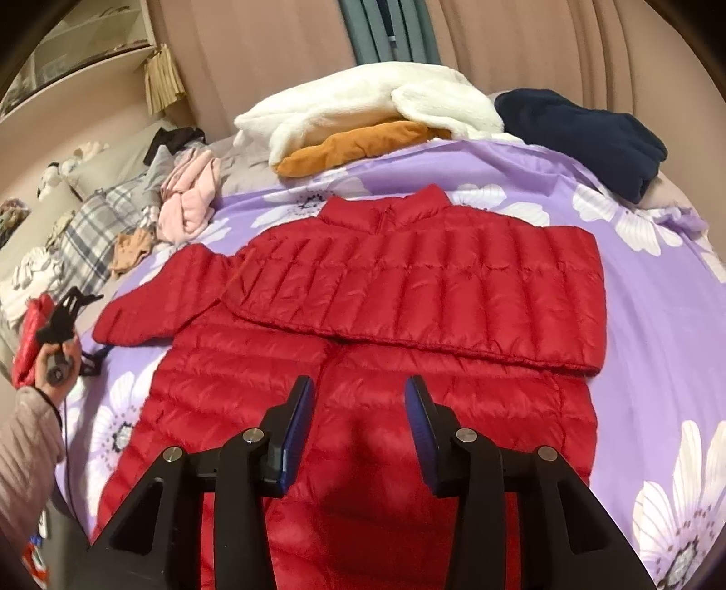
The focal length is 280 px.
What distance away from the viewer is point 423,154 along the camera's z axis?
0.401 meters

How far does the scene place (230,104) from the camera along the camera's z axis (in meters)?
1.067

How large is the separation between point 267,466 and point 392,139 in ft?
1.588

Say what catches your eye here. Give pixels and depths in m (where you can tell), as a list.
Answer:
- bed (644, 345)
- red jacket (408, 318): 0.205 m

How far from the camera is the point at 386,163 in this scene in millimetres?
426

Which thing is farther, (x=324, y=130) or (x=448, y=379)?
(x=324, y=130)

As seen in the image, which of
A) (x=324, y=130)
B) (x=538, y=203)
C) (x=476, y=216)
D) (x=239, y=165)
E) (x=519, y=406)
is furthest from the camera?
(x=239, y=165)

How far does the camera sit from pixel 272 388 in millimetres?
199

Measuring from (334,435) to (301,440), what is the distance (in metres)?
0.087

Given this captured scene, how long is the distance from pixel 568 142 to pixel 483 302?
370 millimetres

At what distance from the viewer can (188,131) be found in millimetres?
1037

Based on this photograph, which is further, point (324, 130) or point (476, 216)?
point (324, 130)

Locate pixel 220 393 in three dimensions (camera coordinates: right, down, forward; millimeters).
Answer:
(-117, 68, 204)

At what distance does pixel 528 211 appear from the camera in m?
0.330

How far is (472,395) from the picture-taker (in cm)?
16.1

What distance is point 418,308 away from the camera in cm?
20.8

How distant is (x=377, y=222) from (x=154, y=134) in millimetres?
1525

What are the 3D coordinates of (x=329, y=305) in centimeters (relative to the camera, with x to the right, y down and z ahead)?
(-2.8, -0.5, 24.2)
